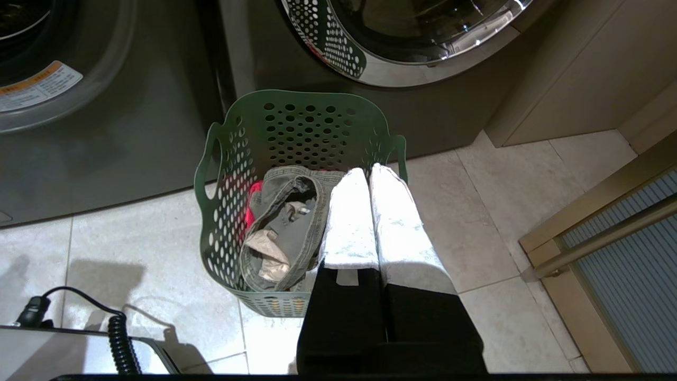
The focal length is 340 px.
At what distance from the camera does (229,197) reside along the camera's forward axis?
61.2 centimetres

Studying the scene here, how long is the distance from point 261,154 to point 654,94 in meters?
1.167

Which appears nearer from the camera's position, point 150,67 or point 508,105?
point 150,67

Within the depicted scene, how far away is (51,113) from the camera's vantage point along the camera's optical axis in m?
0.561

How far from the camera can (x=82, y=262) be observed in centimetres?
73.1

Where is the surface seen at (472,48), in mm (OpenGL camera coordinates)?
(253, 270, -656)

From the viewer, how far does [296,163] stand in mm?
816

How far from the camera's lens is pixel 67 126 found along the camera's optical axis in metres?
0.585

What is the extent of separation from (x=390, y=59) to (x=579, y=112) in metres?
0.697

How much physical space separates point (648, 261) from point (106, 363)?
0.890 metres

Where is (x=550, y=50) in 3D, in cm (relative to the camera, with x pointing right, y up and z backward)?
(48.8, 32.5, -79.7)

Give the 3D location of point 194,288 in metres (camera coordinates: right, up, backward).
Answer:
(-0.308, -0.207, -0.727)

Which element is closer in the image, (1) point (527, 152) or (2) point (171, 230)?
(2) point (171, 230)

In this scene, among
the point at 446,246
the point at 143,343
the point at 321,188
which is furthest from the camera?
the point at 446,246

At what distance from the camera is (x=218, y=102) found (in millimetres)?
685

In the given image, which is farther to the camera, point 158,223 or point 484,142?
point 484,142

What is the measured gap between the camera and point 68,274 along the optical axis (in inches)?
28.17

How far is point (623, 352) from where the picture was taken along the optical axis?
690 mm

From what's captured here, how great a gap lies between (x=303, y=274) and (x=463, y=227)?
1.552ft

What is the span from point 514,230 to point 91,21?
0.996 meters

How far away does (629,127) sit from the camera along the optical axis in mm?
1123

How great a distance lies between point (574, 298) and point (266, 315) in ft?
2.253

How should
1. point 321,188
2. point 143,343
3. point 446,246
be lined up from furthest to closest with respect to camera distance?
point 446,246 → point 321,188 → point 143,343
